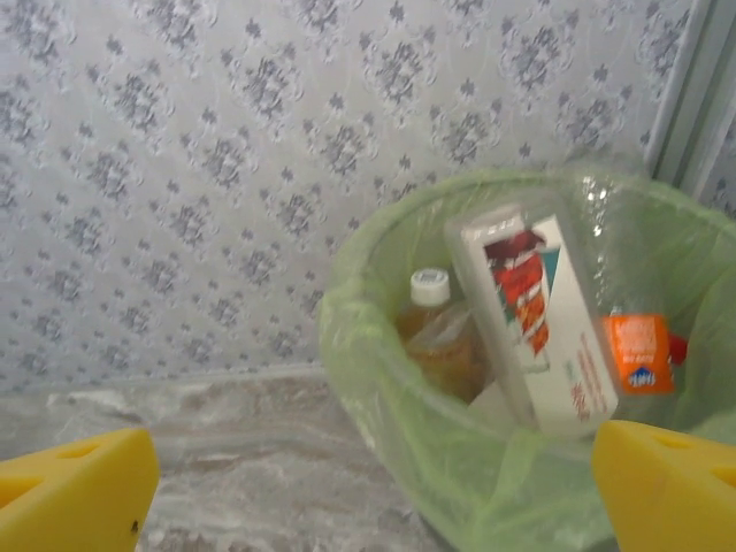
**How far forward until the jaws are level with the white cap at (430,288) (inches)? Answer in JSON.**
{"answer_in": 9.3}

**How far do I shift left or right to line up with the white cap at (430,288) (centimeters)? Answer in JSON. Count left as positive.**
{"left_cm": -4.6}

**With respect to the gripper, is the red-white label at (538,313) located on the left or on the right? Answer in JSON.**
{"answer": "right"}

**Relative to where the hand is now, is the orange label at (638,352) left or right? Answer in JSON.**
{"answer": "right"}

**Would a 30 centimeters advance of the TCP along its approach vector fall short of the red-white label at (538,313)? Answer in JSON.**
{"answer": false}

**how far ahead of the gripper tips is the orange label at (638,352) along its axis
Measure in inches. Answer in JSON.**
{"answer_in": 6.5}

